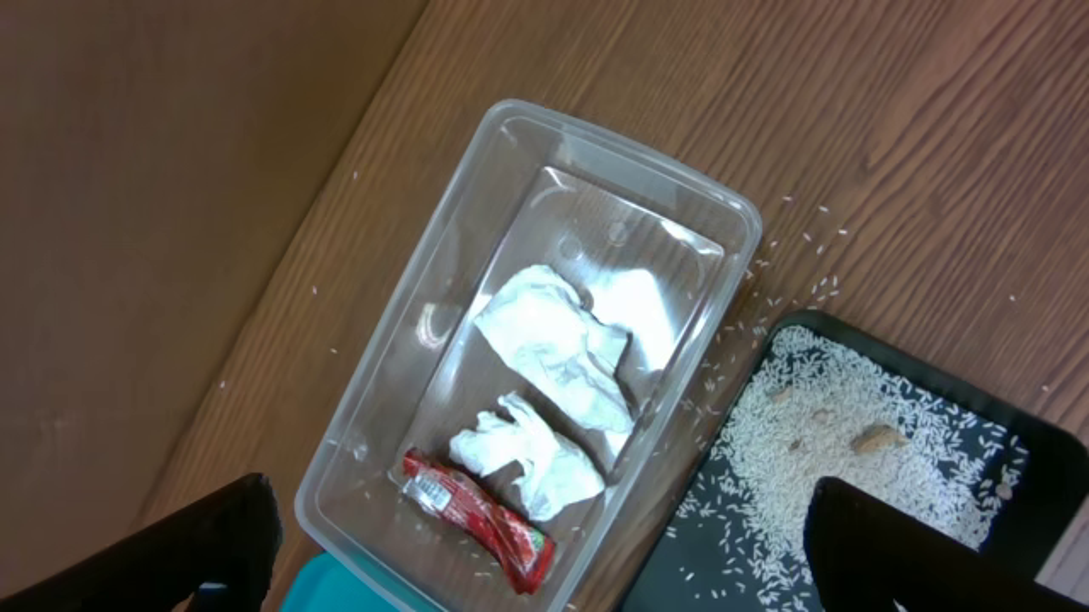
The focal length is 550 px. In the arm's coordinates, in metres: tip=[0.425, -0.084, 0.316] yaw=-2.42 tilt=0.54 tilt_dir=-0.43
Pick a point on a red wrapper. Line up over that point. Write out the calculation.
Red wrapper: pixel (439, 487)
Spot straight below the gripper: (646, 378)
Gap right in the image ≈ -0.154 m
Gap up in the image ≈ -0.086 m
Image right, in the arm's axes = (cos(yaw), sin(yaw)) = (cos(-2.42), sin(-2.42)) = (-0.751, -0.661)
Image up, in the arm's axes = (-sin(yaw), cos(yaw)) = (0.661, -0.751)
Move = gap right · image right + gap up · image up = -0.154 · (-0.751, -0.661) + (-0.086) · (0.661, -0.751) = (0.059, 0.166) m
Target = tip + move = (0.425, -0.084) + (0.059, 0.166) = (0.484, 0.082) m
Length of the move = √(0.059² + 0.166²) = 0.176 m
Lined up before moving (within 0.02 m)? 0.176 ≥ 0.02, so no
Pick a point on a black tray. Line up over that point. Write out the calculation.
Black tray: pixel (1033, 517)
Spot straight below the gripper: (646, 378)
Gap right in the image ≈ 0.230 m
Gap up in the image ≈ -0.076 m
Image right, in the arm's axes = (cos(yaw), sin(yaw)) = (cos(-2.42), sin(-2.42)) = (-0.751, -0.661)
Image up, in the arm's axes = (-sin(yaw), cos(yaw)) = (0.661, -0.751)
Move = gap right · image right + gap up · image up = 0.230 · (-0.751, -0.661) + (-0.076) · (0.661, -0.751) = (-0.223, -0.095) m
Target = tip + move = (0.425, -0.084) + (-0.223, -0.095) = (0.202, -0.179) m
Length of the move = √((-0.223)² + (-0.095)²) = 0.242 m
Lined up before moving (within 0.02 m)? 0.242 ≥ 0.02, so no
